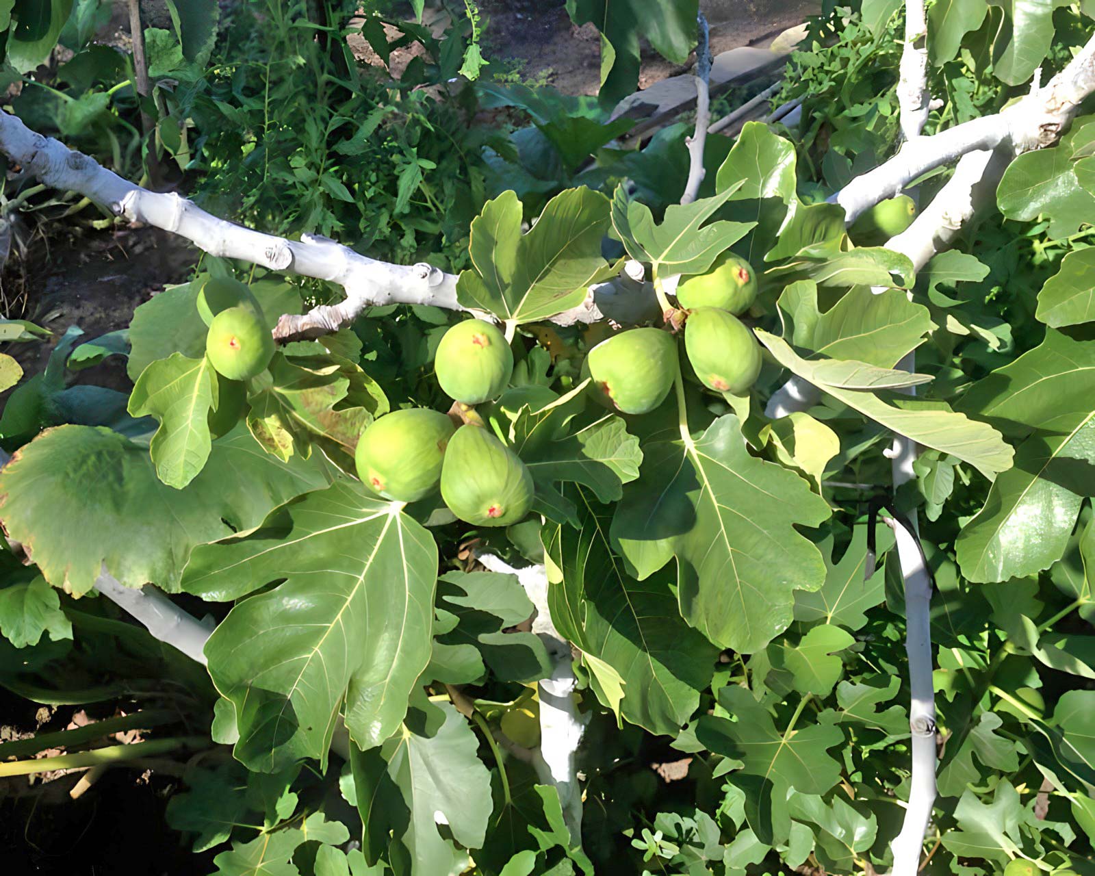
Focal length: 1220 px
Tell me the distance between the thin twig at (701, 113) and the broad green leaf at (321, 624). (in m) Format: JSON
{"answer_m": 0.34}

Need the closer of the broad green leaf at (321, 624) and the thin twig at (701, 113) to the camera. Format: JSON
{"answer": "broad green leaf"}

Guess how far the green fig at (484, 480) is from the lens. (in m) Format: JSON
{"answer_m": 0.51}

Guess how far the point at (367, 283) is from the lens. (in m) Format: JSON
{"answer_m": 0.61}

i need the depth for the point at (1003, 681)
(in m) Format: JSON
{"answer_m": 0.97}

